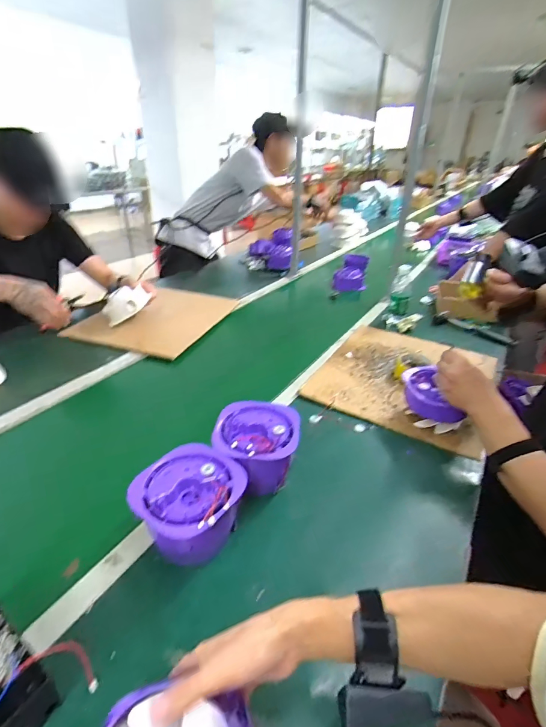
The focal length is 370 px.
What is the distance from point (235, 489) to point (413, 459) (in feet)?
1.143

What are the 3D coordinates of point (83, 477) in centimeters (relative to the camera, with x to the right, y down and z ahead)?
(-50.2, 30.2, 97.1)

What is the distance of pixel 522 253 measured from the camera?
1.859 ft

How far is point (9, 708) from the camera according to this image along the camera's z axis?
1.117 ft

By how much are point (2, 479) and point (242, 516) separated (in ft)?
2.139

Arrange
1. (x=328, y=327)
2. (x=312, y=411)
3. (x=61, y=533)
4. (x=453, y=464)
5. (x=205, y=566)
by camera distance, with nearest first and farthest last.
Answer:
1. (x=205, y=566)
2. (x=453, y=464)
3. (x=312, y=411)
4. (x=61, y=533)
5. (x=328, y=327)

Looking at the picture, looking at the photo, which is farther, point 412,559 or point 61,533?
point 61,533

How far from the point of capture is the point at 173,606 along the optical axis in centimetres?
47.2

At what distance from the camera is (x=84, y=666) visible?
394mm

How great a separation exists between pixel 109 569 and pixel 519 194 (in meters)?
2.274

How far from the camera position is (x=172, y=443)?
1.072 m

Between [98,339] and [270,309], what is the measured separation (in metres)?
1.122

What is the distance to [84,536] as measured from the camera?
0.934 meters

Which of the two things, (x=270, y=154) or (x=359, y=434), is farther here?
(x=270, y=154)

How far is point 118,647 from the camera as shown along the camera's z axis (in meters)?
0.427

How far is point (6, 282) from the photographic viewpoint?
39.68 inches

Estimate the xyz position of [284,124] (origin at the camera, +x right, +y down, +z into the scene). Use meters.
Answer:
(0.057, -1.224, 1.868)

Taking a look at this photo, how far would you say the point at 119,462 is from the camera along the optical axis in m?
1.019

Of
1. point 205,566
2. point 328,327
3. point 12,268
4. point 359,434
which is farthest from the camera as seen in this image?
point 328,327

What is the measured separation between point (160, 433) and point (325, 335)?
1.018 m

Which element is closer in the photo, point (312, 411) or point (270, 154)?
point (312, 411)

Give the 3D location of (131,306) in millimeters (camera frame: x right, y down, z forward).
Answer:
(-416, -169, 1075)

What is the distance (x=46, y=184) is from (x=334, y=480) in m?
1.219
